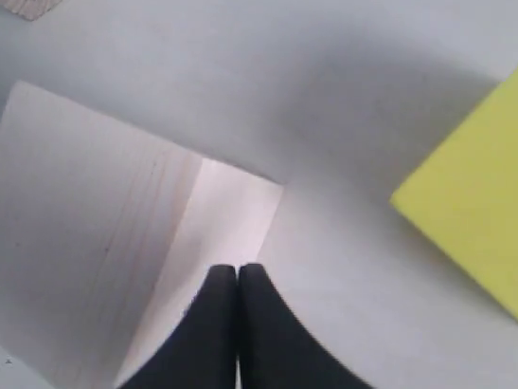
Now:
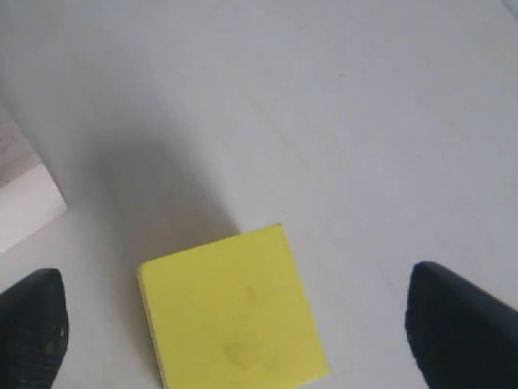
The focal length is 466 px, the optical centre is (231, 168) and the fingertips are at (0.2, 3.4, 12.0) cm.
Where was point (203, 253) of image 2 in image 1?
[466, 132]
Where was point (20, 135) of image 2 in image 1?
[170, 145]
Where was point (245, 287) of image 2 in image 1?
out of view
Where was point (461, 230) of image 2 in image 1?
out of view
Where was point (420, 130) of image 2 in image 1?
out of view
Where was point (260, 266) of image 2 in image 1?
out of view
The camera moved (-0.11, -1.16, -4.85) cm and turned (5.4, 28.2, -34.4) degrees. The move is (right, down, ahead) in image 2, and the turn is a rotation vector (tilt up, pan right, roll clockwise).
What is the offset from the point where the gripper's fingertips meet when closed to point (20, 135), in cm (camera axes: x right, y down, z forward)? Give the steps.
Same point in image 1: (170, 145)
Lens distortion: small
Corrected for the turn = (170, 145) rotated by (-5.4, -28.2, 34.4) degrees = (-69, 73)
Parallax in x = -69 - 20 = -89 px
Pixels from centre = -69 - 231 = -300 px
Depth = (focal length * move right - pixels from centre * move ahead) / parallax = (466 * (-0.11) - (-300) * (-4.85)) / (-89) = (-51.26 - 1455) / (-89) = -1506.26 / (-89) = 16.9 cm
Right of the camera = (x - centre x) * depth / focal length = (20 - 231) * 16.9 / 466 = -7.7 cm
Down from the camera = (y - centre y) * depth / focal length = (135 - 168) * 16.9 / 466 = -1.2 cm
From the fingertips = (right, down, depth) - fingertips = (-7.7, -1.2, 16.9) - (0.2, 3.4, 12.0) = (-7.9, -4.6, 4.9) cm
Is that point where the fingertips would close? no
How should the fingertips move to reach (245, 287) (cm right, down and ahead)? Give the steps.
Same point in image 1: out of view, so can't triangulate
Estimated depth ~ 18.2 cm
Right of the camera = (x - centre x) * depth / focal length = (245 - 231) * 18.2 / 466 = 0.5 cm
Down from the camera = (y - centre y) * depth / focal length = (287 - 168) * 18.2 / 466 = 4.6 cm
From the fingertips = (right, down, depth) - fingertips = (0.5, 4.6, 18.2) - (0.2, 3.4, 12.0) = (0.3, 1.2, 6.2) cm
Is that point where the fingertips would close? no
